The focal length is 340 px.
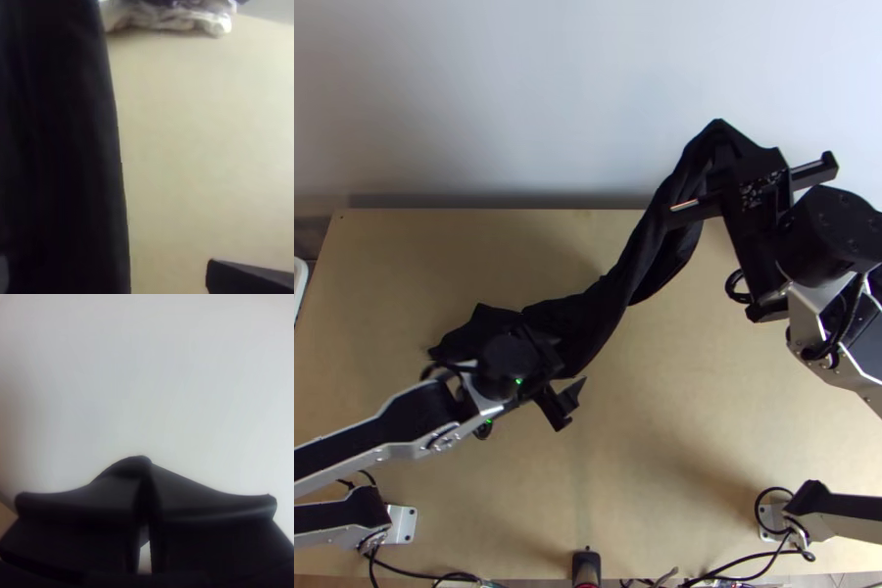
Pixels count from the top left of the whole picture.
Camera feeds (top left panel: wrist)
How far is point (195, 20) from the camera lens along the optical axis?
23.06 inches

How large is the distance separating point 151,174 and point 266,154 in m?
0.134

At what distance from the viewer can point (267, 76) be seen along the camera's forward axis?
0.482 m

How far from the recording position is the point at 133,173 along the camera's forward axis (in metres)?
0.367

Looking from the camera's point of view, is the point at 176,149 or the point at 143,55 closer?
the point at 176,149

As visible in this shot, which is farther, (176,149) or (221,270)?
(176,149)

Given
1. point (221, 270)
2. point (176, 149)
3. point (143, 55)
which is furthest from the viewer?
point (143, 55)

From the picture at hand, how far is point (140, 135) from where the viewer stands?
0.410m

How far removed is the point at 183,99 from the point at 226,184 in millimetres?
154

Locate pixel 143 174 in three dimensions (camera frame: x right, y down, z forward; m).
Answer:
(-0.004, 0.030, 0.363)

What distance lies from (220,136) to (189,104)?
72 millimetres

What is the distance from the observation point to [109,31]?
0.639 meters

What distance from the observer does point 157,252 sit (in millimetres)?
294

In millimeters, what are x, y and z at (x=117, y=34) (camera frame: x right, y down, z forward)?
(-53, -219, 626)

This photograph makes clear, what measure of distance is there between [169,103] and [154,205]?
168mm

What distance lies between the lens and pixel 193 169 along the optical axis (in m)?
0.363

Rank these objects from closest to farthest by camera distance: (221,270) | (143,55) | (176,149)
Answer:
(221,270) < (176,149) < (143,55)

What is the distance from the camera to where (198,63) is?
1.699ft

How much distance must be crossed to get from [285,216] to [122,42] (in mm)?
428

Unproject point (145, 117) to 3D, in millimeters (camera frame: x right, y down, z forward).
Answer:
(-2, -38, 433)

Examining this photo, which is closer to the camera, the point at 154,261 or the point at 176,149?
the point at 154,261

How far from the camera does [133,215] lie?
326mm

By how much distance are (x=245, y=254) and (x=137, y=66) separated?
345mm
